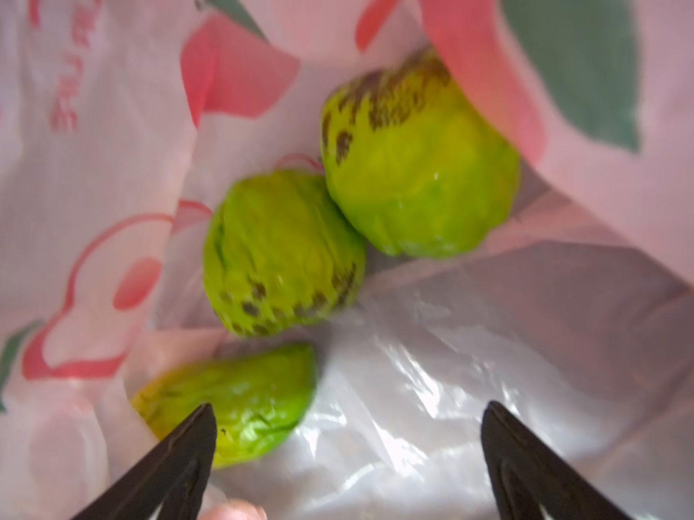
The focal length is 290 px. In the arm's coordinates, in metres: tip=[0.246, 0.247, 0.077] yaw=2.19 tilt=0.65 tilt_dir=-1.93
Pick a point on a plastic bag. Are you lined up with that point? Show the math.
Plastic bag: at (69, 180)
Spot straight below the gripper: (389, 363)
Error right in the picture ≈ -0.284 m
Error up in the picture ≈ 0.120 m
Picture right, in the arm's axes = (cos(yaw), sin(yaw)) = (cos(2.19), sin(2.19)) = (-0.580, 0.814)
Picture up, in the arm's axes = (-sin(yaw), cos(yaw)) = (-0.814, -0.580)
Move = error right · picture right + error up · picture up = -0.284 · (-0.580, 0.814) + 0.120 · (-0.814, -0.580) = (0.067, -0.301) m
New position = tip + move = (0.246, 0.247) + (0.067, -0.301) = (0.313, -0.054) m
Distance to move = √(0.067² + (-0.301)²) = 0.308 m
Lined up (within 0.02 m)? 0.308 ≥ 0.02, so no
